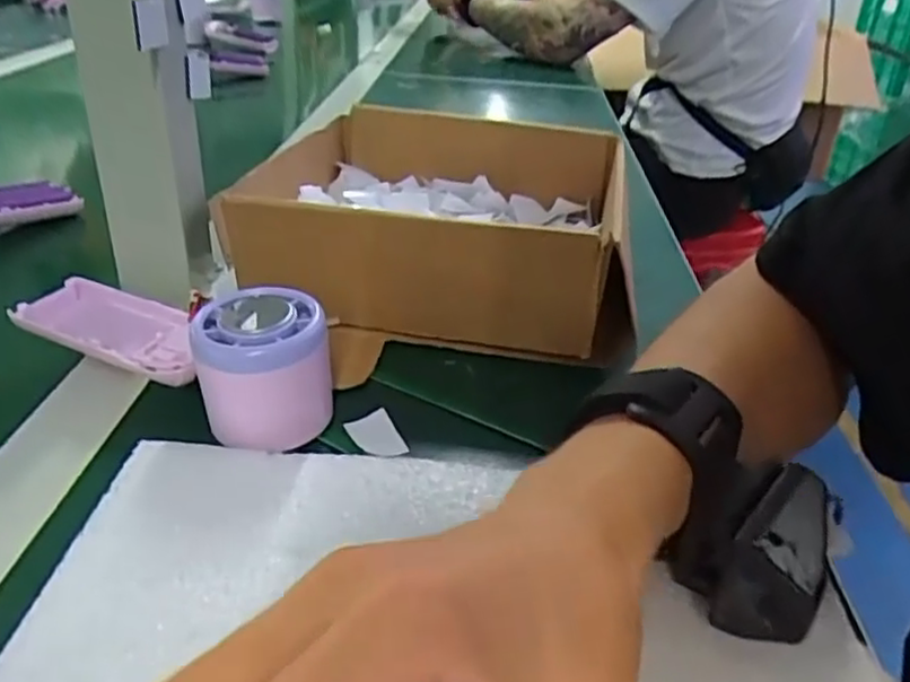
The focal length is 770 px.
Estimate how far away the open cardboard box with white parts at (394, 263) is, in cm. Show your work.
Endpoints: (210, 213), (622, 213)
Real span ≈ 26.2 cm
Span in pixels = 622 - 210 = 412 px
Distance = focal length × real span / span in pixels = 770 × 26.2 / 412 = 49.0 cm
